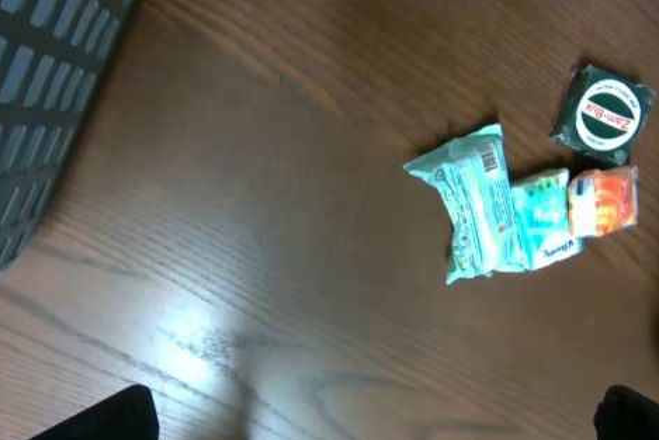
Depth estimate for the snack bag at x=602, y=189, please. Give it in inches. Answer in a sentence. The snack bag at x=602, y=189 appears at a camera distance of 14.0 in.
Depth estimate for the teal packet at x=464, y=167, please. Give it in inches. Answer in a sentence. The teal packet at x=464, y=167 appears at a camera distance of 13.6 in.
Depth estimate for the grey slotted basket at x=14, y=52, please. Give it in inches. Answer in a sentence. The grey slotted basket at x=14, y=52 appears at a camera distance of 7.9 in.
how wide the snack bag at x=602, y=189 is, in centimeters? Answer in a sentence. The breadth of the snack bag at x=602, y=189 is about 5.6 cm.
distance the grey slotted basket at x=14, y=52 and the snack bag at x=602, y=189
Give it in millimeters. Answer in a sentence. The distance separating the grey slotted basket at x=14, y=52 and the snack bag at x=602, y=189 is roughly 375 mm.
